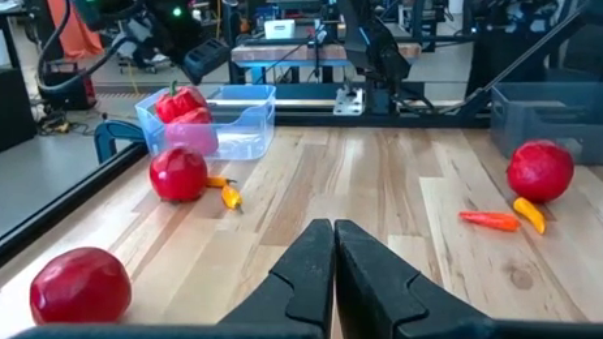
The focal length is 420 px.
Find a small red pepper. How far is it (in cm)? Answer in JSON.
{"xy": [180, 101], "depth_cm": 66.8}
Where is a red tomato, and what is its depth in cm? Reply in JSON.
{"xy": [81, 286], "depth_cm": 29.1}
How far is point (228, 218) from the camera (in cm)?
46.7
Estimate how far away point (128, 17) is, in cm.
52.4
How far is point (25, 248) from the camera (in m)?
0.426
